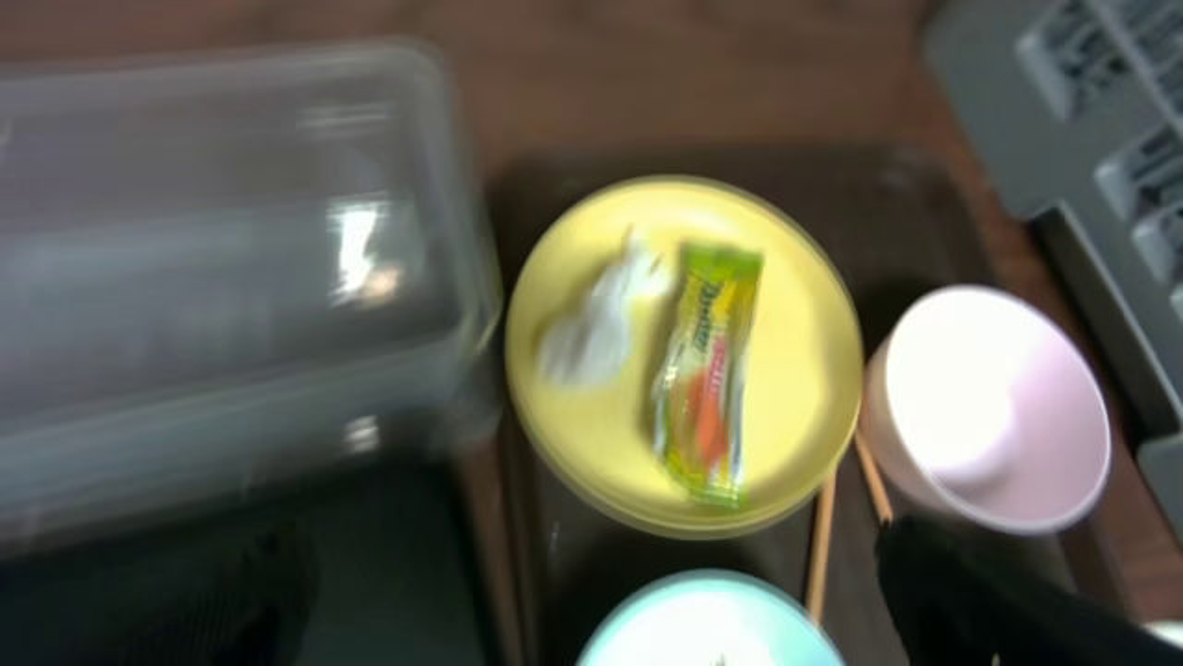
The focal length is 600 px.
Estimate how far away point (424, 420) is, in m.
0.288
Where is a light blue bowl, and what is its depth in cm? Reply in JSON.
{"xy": [708, 618], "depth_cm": 27.4}
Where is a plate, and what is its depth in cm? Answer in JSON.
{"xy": [585, 424], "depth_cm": 29.8}
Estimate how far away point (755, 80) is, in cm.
40.2
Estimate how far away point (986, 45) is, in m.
0.389
